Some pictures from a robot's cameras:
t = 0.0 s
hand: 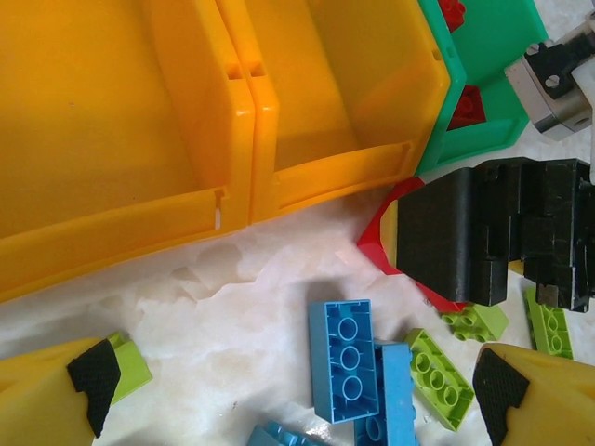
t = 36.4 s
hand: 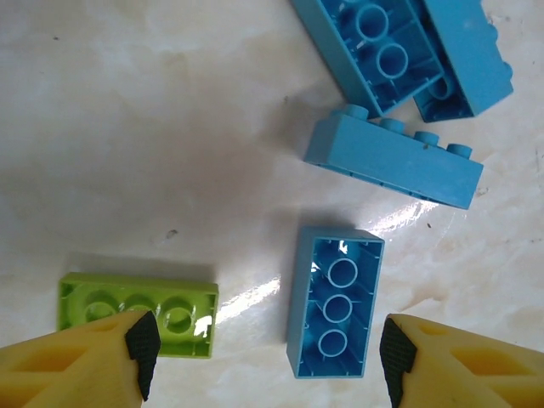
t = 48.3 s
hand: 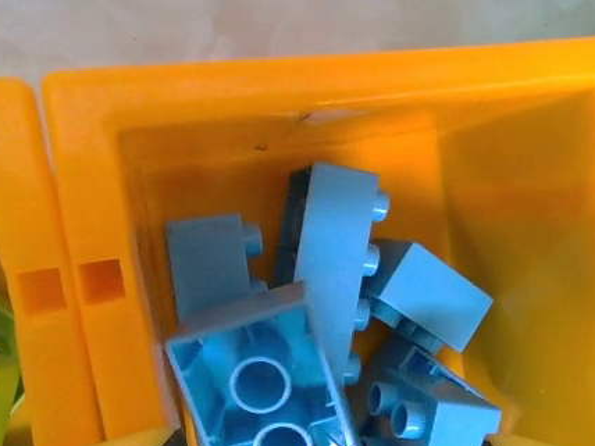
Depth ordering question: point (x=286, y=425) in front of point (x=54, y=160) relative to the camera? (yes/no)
No
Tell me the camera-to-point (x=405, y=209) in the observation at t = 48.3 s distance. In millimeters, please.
184 millimeters
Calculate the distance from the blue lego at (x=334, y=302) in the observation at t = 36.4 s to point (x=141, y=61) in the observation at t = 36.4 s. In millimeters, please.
131 millimeters
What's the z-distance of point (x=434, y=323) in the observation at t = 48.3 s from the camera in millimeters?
155 millimeters
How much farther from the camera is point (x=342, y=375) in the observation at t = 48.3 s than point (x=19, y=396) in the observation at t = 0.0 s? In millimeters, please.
82 millimeters
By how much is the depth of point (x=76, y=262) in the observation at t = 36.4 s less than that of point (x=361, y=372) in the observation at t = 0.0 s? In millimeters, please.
70 millimeters
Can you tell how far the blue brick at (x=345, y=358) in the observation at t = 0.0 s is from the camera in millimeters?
213 millimeters
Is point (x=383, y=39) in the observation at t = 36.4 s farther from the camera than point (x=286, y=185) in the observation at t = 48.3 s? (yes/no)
No
